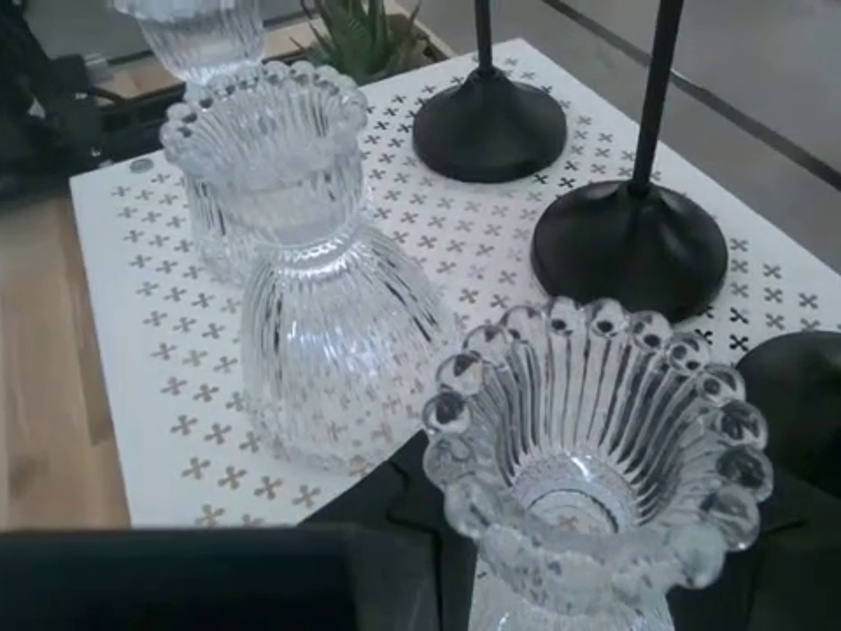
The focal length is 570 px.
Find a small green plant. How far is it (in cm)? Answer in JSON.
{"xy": [372, 42], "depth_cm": 44.2}
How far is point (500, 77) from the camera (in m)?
0.235
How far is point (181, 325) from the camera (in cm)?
19.1
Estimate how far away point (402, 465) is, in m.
0.075
